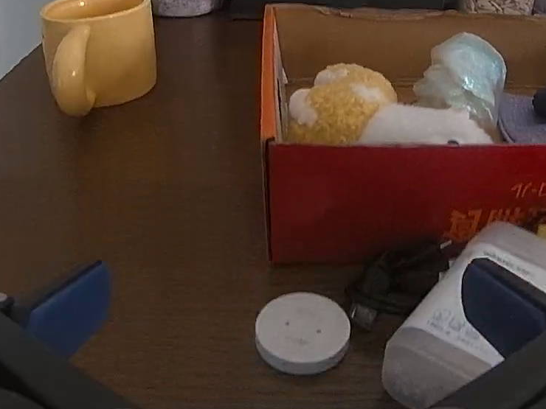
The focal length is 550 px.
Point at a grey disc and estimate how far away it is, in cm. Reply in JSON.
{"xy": [301, 333], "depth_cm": 22.1}
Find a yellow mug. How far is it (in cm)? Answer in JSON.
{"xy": [99, 60], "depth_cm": 40.7}
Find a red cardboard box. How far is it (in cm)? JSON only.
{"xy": [511, 197], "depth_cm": 25.0}
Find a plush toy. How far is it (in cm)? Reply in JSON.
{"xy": [349, 101], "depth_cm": 30.4}
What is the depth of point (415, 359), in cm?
17.7
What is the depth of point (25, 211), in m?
0.307
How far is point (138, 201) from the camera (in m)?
0.319
